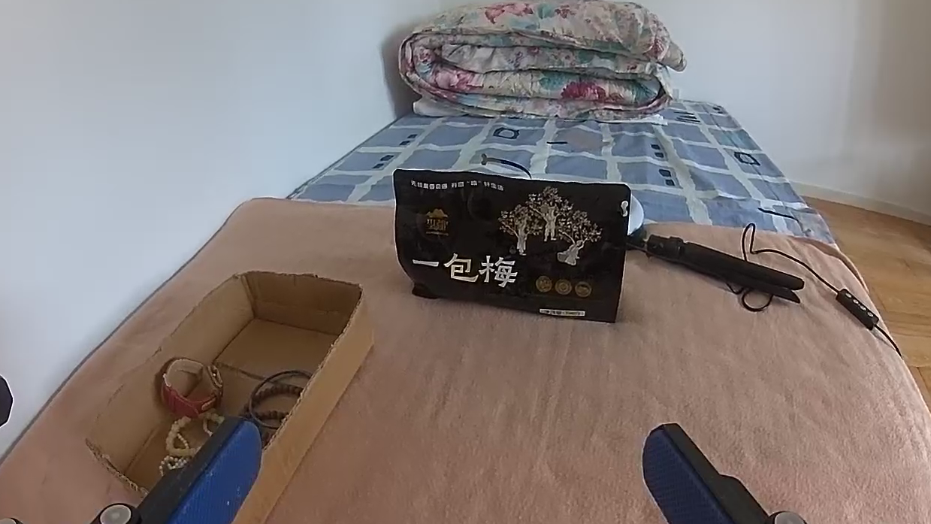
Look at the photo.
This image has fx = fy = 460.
the black snack pouch len:
23.5 centimetres
3D dist the black snack pouch located at <517, 243> to the floral quilt located at <533, 56>:
84.6 centimetres
farther from lens, the floral quilt or the black snack pouch:
the floral quilt
